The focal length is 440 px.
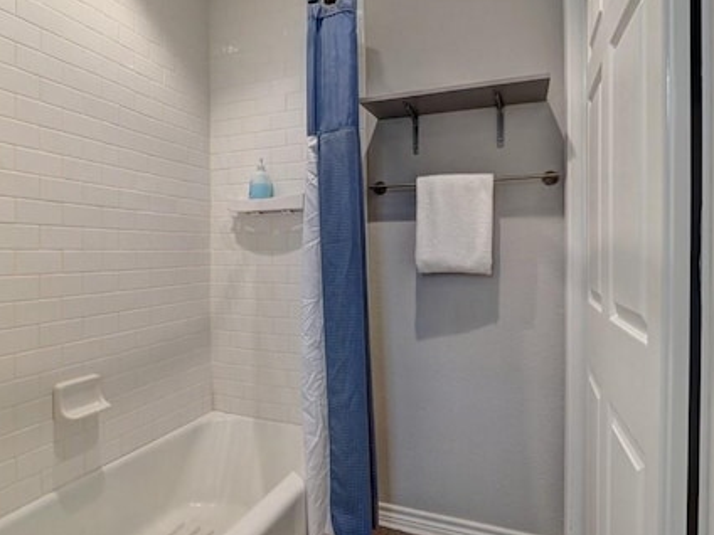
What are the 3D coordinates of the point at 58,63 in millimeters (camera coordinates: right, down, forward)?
(-1026, -702, 1411)

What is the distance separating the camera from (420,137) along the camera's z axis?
187cm

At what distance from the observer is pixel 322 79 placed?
5.42 ft

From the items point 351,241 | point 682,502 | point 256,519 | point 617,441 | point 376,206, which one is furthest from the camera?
point 376,206

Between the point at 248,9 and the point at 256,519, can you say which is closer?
the point at 256,519

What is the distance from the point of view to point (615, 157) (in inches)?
41.4

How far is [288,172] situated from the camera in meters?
2.03

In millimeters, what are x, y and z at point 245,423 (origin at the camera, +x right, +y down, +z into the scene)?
(-542, 735, 2100)

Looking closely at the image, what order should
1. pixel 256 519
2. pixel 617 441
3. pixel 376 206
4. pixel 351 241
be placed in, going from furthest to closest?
pixel 376 206, pixel 351 241, pixel 256 519, pixel 617 441

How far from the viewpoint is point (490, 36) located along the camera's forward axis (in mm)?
1768

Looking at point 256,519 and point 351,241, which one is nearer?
point 256,519

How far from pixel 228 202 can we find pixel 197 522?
4.60ft

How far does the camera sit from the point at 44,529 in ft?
4.48

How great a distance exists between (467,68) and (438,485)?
172cm

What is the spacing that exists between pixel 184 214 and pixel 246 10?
104cm

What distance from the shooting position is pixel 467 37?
1.79 metres

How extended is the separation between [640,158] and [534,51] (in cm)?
113

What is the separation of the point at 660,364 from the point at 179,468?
1879 mm

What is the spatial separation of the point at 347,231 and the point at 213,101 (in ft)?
3.72

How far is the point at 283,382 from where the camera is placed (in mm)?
2083

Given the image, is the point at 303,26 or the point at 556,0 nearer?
the point at 556,0

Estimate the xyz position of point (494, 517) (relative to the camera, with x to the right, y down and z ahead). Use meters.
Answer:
(0.53, 0.99, 1.86)

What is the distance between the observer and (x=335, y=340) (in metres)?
1.62
